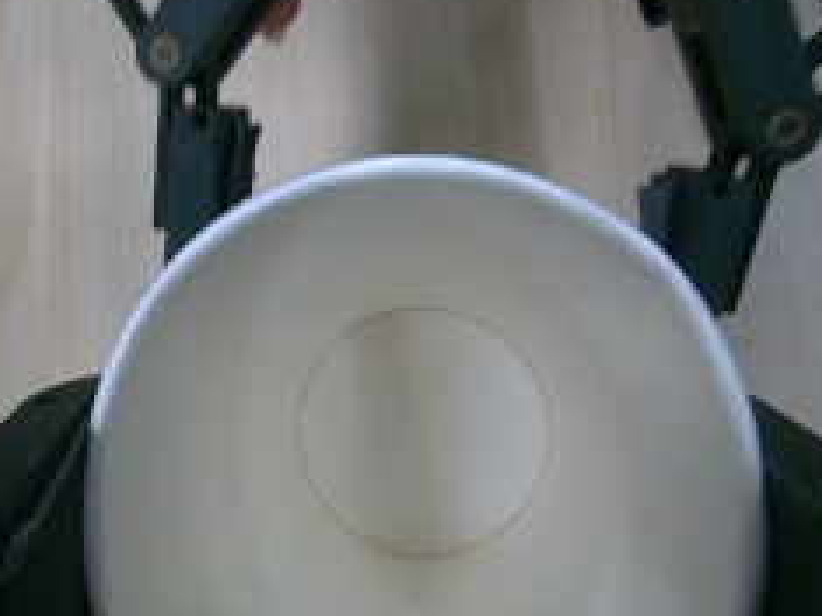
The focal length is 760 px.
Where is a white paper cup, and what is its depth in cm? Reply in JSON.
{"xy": [421, 474], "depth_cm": 11.9}
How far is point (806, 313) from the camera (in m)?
0.180
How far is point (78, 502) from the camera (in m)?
0.080
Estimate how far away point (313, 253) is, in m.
0.088
